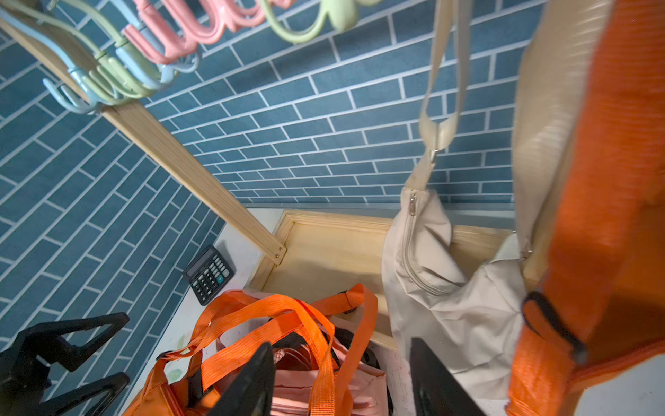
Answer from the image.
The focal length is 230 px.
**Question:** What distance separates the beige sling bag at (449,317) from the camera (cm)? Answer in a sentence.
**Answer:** I'd say 33.5 centimeters.

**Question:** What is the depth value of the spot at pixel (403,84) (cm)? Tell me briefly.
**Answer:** Approximately 38.0 centimeters.

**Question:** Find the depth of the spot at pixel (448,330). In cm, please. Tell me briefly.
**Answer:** Around 33.5 centimeters.

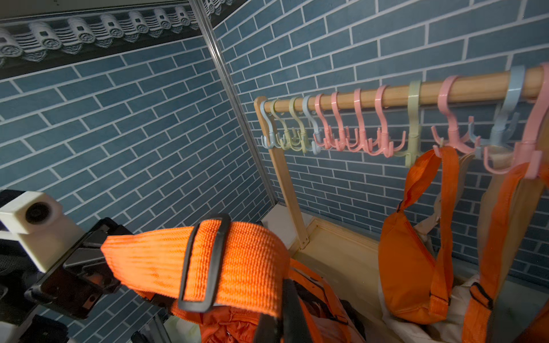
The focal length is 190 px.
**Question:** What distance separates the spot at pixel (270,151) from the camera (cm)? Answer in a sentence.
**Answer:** I'd say 60.7 centimeters.

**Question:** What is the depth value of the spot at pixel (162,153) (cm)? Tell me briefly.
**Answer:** Approximately 72.5 centimeters.

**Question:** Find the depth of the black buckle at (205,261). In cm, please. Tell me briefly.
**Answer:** Around 9.1 centimeters.

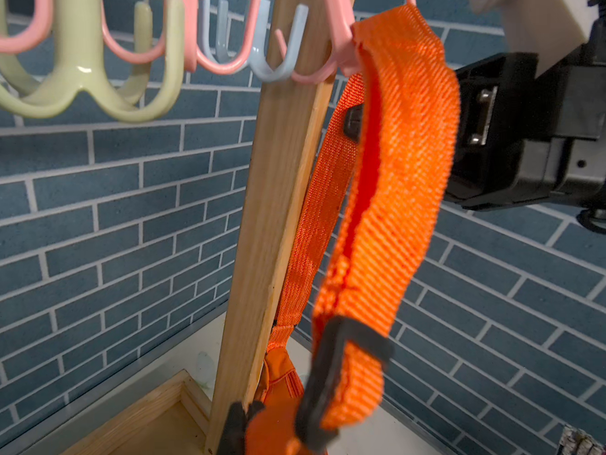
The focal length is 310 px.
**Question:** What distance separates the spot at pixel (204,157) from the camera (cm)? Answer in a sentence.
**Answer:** I'd say 46.1 centimeters.

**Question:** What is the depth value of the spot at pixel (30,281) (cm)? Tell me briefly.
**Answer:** Approximately 29.7 centimeters.

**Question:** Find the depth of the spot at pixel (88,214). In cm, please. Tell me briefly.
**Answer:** Around 32.8 centimeters.

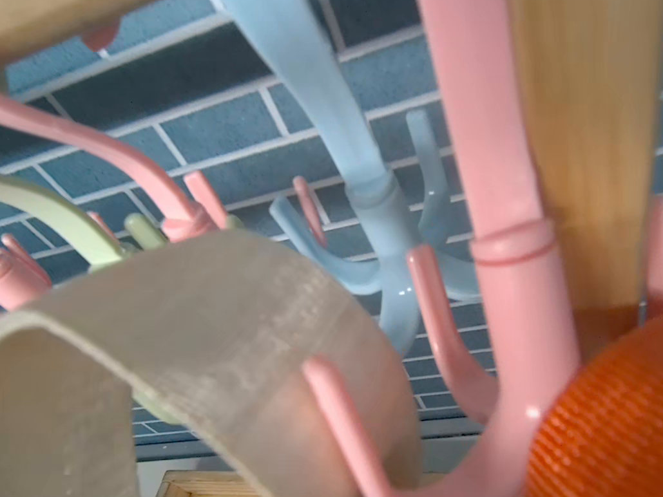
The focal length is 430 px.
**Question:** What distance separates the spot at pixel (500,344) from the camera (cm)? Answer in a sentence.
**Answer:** I'd say 6.3 centimeters.

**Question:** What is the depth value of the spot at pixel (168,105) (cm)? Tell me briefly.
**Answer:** Approximately 33.1 centimeters.

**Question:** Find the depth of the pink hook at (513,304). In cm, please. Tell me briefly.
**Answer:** Around 6.0 centimeters.

